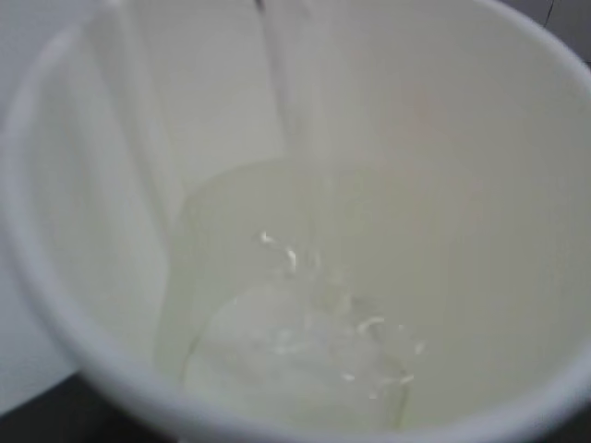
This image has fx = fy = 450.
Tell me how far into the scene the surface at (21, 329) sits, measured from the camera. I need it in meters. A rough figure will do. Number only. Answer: 0.29
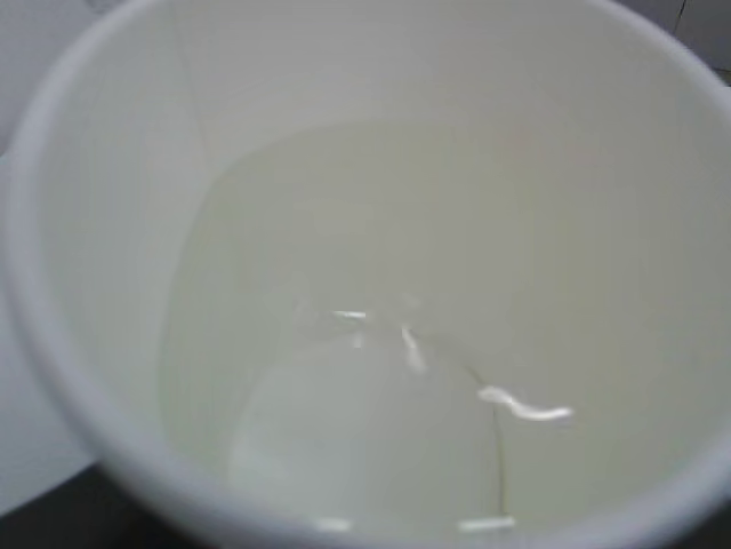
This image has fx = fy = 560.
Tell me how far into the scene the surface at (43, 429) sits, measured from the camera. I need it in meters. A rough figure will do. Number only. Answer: 0.28
